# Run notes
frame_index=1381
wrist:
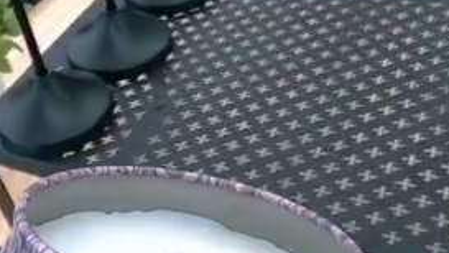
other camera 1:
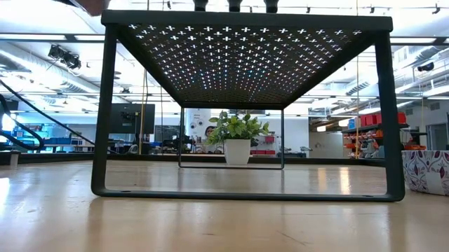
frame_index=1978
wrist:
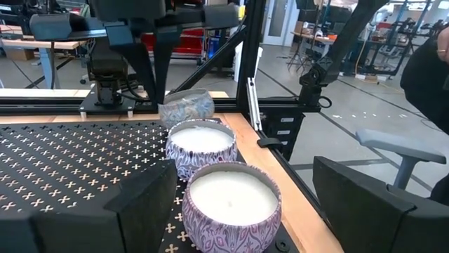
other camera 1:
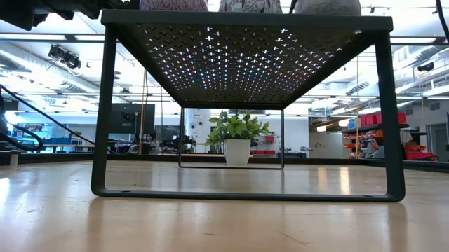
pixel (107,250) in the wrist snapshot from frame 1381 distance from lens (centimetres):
10
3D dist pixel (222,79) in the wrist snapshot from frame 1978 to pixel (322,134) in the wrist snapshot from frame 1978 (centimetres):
198
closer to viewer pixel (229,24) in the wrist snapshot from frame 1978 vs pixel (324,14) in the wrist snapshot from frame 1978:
pixel (229,24) in the wrist snapshot from frame 1978
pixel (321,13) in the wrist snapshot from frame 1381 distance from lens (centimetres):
37
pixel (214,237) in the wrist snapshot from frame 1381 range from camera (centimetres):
11
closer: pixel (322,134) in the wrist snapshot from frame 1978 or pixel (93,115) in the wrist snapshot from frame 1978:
pixel (93,115) in the wrist snapshot from frame 1978
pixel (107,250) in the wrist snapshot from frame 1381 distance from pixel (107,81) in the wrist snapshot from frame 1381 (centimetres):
23
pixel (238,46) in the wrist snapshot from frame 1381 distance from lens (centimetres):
35
